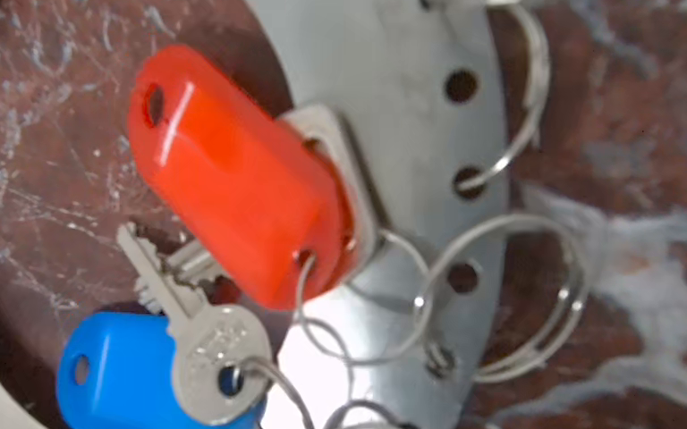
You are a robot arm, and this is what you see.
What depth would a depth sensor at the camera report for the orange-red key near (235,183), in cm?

The estimated depth of the orange-red key near (235,183) from the camera is 8.8 cm.

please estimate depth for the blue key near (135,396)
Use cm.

From the viewpoint of this photo, the blue key near (135,396) is 10.1 cm away.

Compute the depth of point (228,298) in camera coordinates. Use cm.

The estimated depth of point (228,298) from the camera is 10.4 cm.

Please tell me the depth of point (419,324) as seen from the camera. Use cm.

Point (419,324) is at a depth of 9.0 cm.

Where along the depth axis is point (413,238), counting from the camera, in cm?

Point (413,238) appears at a camera distance of 8.9 cm.

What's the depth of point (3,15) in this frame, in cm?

Point (3,15) appears at a camera distance of 11.6 cm.

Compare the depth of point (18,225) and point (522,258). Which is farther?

Between point (18,225) and point (522,258), the one lying at greater depth is point (18,225).

